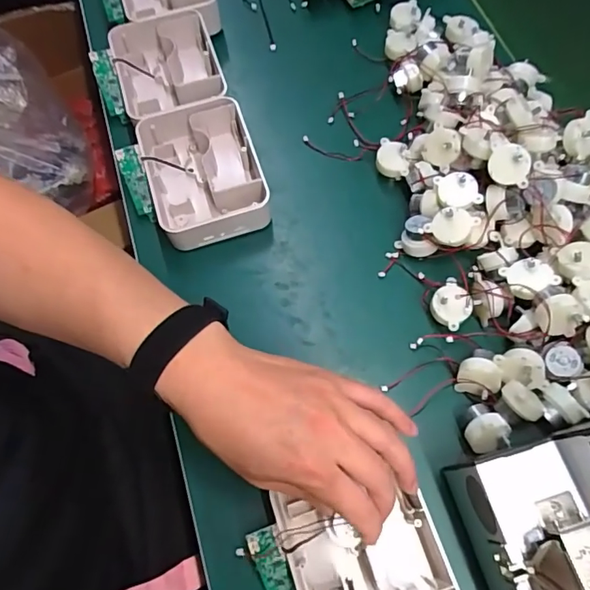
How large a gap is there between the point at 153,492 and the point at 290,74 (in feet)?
1.521

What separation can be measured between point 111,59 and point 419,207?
0.335m

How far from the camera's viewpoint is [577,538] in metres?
0.265

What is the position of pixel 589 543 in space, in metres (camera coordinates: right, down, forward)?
(0.159, 0.134, 0.263)

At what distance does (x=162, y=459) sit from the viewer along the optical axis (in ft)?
1.620

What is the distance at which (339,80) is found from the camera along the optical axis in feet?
1.691

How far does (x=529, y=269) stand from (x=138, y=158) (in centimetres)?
34.9

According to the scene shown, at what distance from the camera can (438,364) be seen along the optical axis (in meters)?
0.399

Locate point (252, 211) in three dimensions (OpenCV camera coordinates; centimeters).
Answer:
(-3.8, -7.5, 43.4)

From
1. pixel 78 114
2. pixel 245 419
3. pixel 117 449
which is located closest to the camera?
pixel 245 419

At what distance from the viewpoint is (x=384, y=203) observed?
1.552 feet

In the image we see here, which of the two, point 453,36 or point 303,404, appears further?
point 453,36

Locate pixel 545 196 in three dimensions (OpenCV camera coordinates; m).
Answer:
(0.206, -0.081, 0.399)

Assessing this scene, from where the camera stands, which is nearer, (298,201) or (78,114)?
(298,201)

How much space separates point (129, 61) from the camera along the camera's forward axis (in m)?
0.510

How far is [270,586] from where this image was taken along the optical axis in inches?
13.17

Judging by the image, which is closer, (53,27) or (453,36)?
(453,36)

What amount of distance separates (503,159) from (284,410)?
0.276m

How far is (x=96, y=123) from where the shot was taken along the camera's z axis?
41.87 inches

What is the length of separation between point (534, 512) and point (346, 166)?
338mm

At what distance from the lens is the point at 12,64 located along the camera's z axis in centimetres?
79.3

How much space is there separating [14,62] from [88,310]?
2.382 ft

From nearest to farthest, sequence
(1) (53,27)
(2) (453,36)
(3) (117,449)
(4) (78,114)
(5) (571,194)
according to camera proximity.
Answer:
(5) (571,194) → (3) (117,449) → (2) (453,36) → (1) (53,27) → (4) (78,114)
